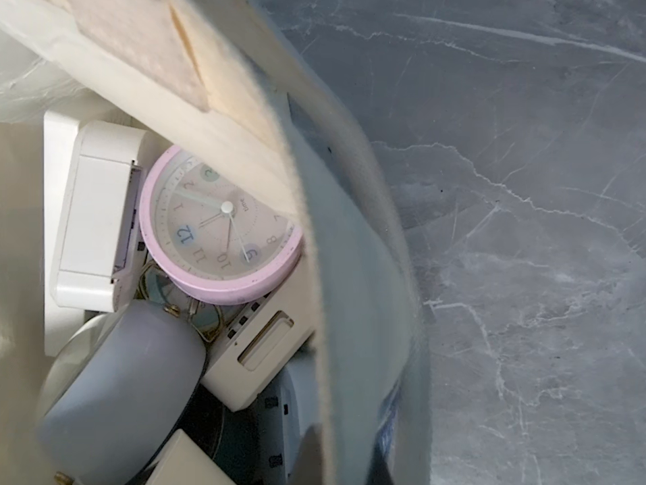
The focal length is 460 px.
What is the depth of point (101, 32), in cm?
9.9
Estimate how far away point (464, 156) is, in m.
0.33
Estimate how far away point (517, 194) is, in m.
0.32
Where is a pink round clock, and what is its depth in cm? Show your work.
Pixel: (225, 246)
Opposite edges: (141, 191), (279, 285)
Span in the image = √((279 - 141)² + (285 - 191)²) = 167 px
True span ≈ 8.3 cm
Depth = focal length · true span / span in the image = 460 · 8.3 / 167 = 22.9 cm
